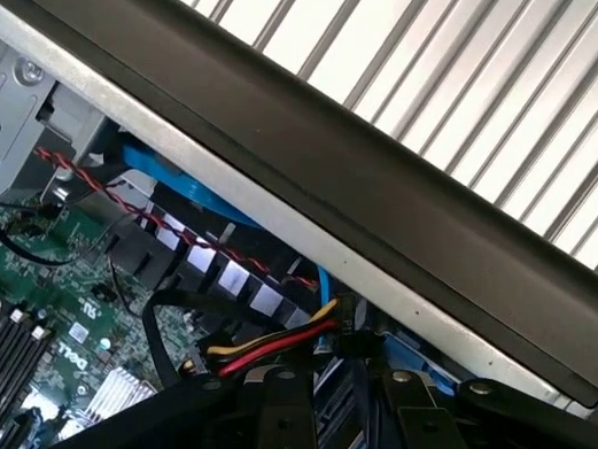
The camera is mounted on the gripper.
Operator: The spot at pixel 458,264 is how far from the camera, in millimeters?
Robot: Approximately 144 mm.
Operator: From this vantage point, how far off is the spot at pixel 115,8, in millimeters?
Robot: Approximately 158 mm.
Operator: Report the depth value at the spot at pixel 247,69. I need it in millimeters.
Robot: Approximately 154 mm.
